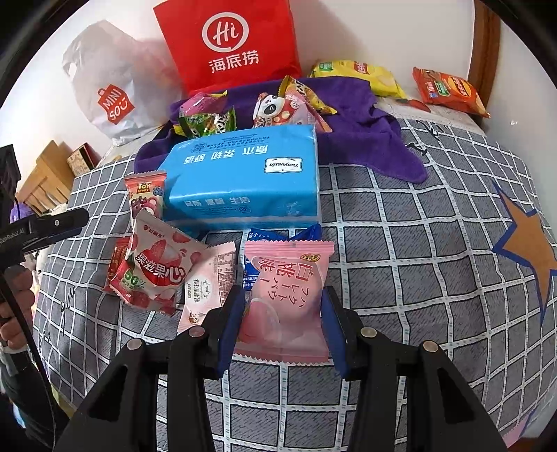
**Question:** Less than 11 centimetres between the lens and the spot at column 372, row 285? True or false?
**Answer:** false

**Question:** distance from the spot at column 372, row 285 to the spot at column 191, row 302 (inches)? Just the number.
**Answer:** 5.5

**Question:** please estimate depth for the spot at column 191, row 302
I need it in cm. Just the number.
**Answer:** 14.9

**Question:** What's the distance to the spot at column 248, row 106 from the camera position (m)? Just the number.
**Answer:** 0.327

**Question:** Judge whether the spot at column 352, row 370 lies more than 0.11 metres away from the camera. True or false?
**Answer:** false

